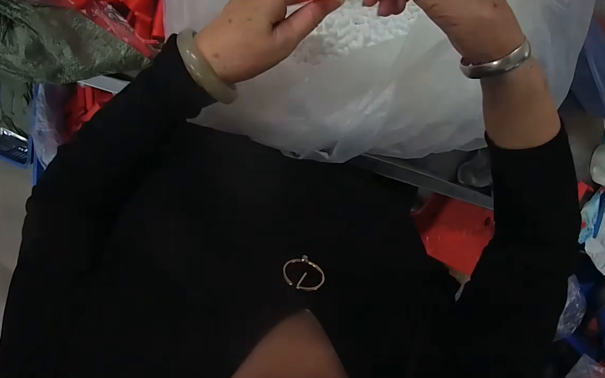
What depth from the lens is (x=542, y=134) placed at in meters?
0.186

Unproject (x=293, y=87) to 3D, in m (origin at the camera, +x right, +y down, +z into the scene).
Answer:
(-0.008, -0.102, 0.314)

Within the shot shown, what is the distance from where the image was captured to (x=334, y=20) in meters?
0.349

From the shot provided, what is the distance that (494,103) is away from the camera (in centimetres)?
20.3

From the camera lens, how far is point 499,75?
0.181 meters

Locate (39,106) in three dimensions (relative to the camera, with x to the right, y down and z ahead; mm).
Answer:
(-725, -202, 649)

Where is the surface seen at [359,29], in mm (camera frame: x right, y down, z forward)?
(71, -190, 353)

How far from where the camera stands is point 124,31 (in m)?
0.294

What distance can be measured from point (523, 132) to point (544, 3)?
0.183 metres

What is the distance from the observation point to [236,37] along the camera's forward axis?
7.90 inches

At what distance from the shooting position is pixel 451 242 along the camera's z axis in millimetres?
705

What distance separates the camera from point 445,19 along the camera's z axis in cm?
16.3

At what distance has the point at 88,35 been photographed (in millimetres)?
280

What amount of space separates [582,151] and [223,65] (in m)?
0.684
